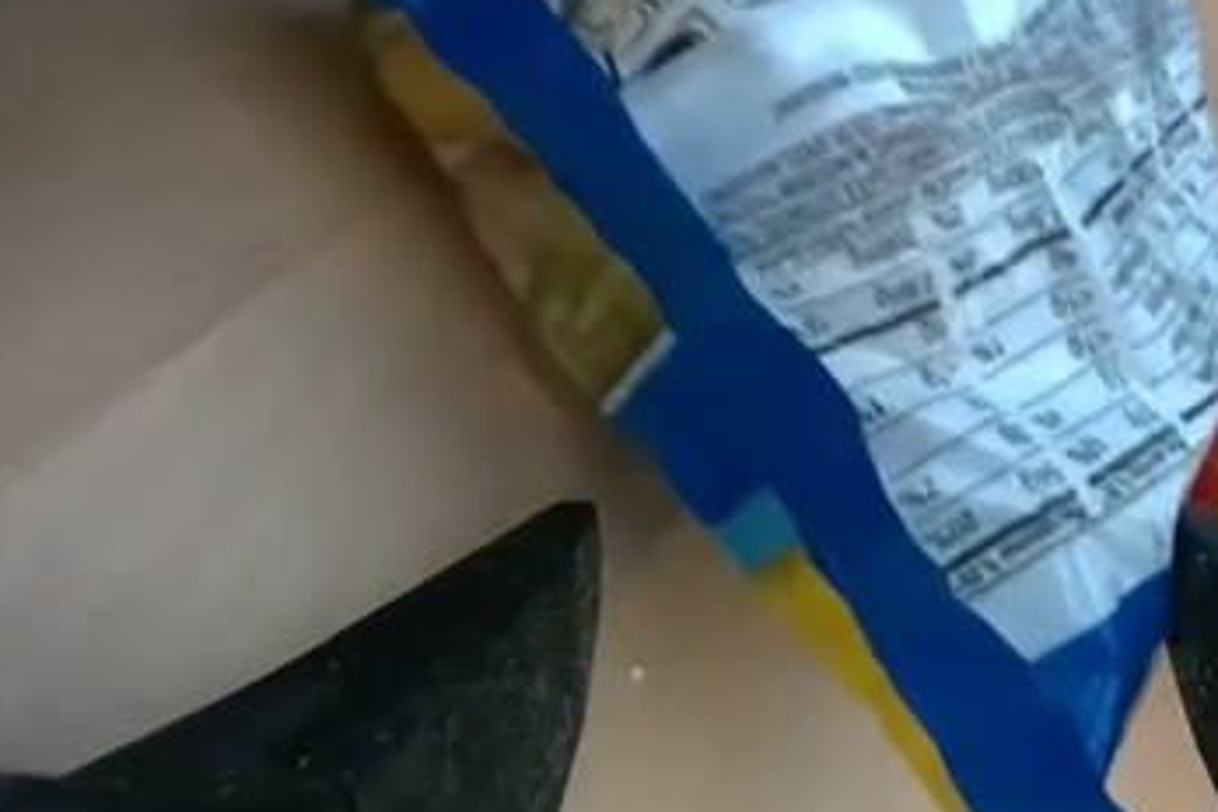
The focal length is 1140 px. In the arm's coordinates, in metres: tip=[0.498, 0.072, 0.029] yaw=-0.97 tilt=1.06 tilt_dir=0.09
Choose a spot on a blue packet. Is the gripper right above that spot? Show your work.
Blue packet: at (827, 264)
Spot straight below the gripper: (874, 545)
Gap right in the image: about -0.019 m
Gap up in the image: about 0.016 m
Image right, in the arm's axes = (cos(yaw), sin(yaw)) = (cos(-0.97), sin(-0.97)) = (0.565, -0.825)
Image up, in the arm's axes = (-sin(yaw), cos(yaw)) = (0.825, 0.565)
Move = gap right * image right + gap up * image up = -0.019 * (0.565, -0.825) + 0.016 * (0.825, 0.565) = (0.002, 0.025) m
New position = tip + move = (0.498, 0.072) + (0.002, 0.025) = (0.500, 0.097) m
Length of the move = sqrt(0.002^2 + 0.025^2) = 0.025 m
Lined up (within 0.02 m)? 0.025 >= 0.02, so no
